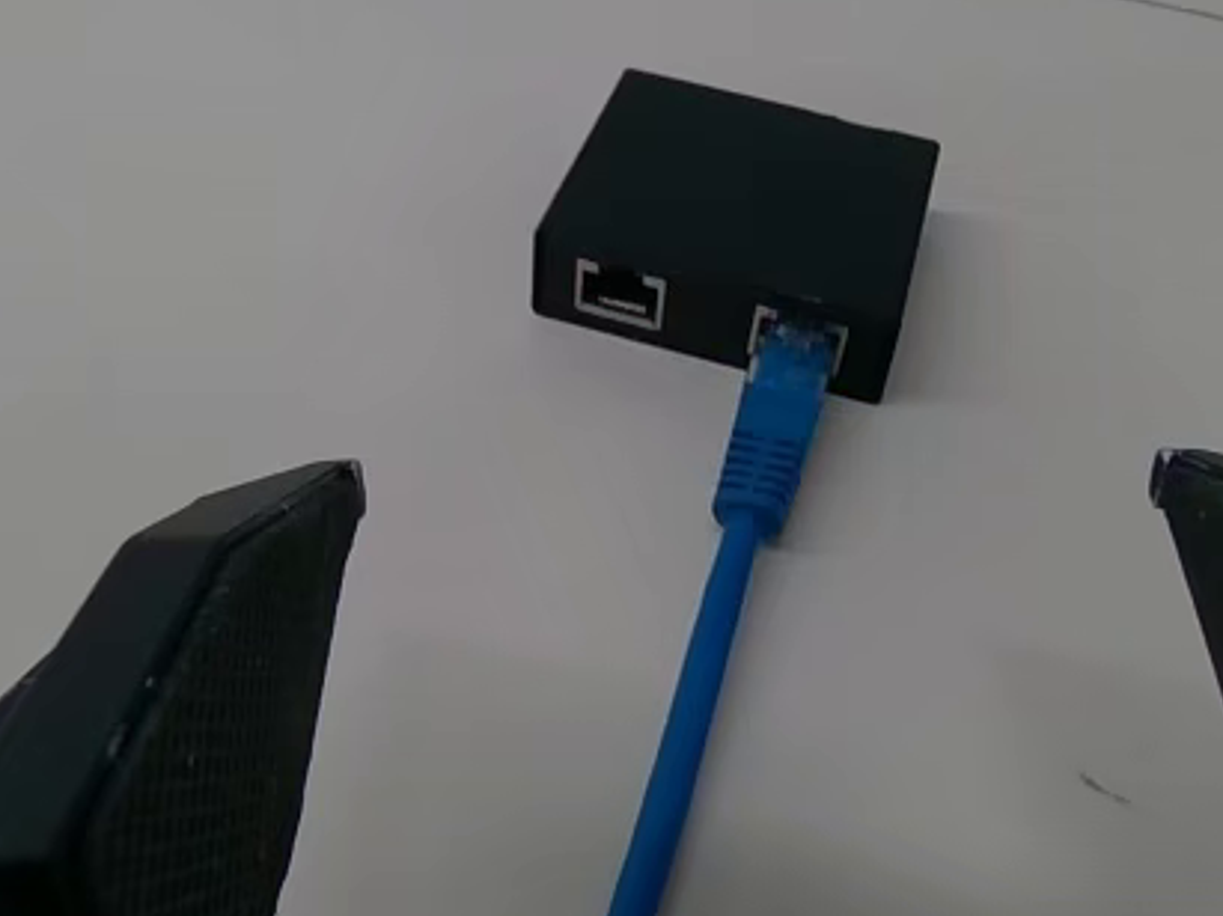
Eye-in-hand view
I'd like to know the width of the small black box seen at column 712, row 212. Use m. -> 0.05 metres
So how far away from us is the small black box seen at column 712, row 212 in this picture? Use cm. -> 17 centimetres
